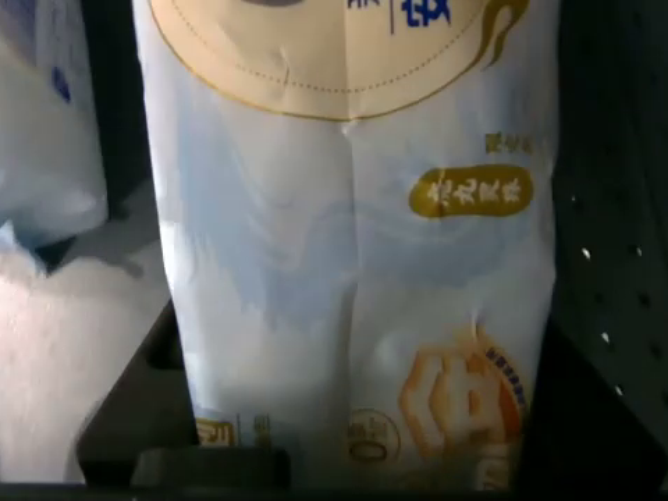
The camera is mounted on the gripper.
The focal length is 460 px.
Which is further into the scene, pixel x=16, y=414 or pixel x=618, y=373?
Pixel x=618, y=373

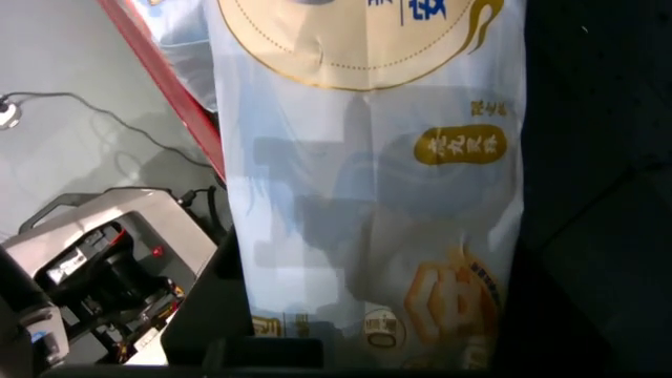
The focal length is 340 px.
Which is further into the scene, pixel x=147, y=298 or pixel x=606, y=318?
Pixel x=147, y=298

